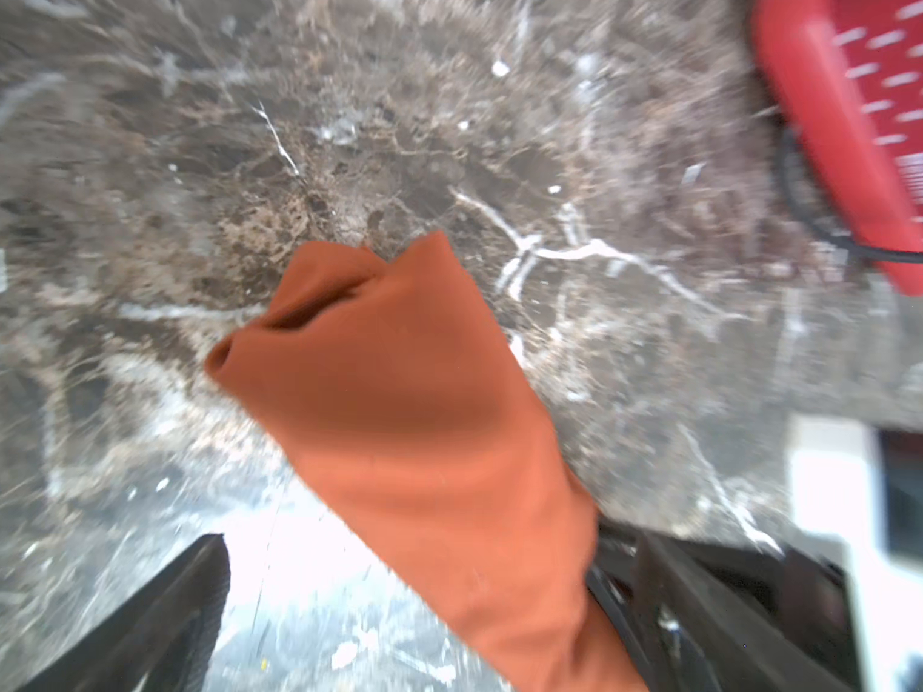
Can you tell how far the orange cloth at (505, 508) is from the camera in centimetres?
About 14.1 cm.
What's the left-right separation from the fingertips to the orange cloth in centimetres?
Right 2.6 cm.
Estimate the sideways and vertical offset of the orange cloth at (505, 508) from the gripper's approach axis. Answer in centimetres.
Right 2.6 cm, then down 2.8 cm.
